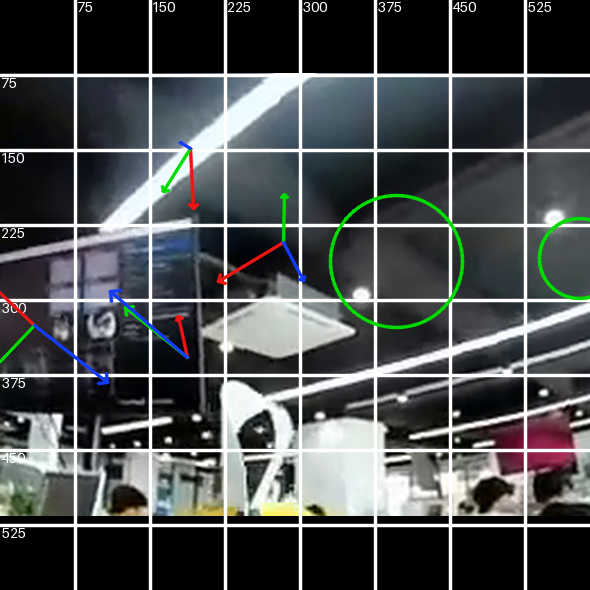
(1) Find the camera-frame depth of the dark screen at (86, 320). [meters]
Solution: 0.84 m or so.
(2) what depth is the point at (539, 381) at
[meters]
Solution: Somewhere near 5.60 m.
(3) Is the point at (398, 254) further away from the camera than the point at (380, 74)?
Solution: yes
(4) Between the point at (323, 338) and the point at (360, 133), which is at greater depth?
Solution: The point at (323, 338) is more distant.
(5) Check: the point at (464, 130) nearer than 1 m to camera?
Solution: no
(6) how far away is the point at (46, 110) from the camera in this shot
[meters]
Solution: It's roughly 2.22 m from the lens.
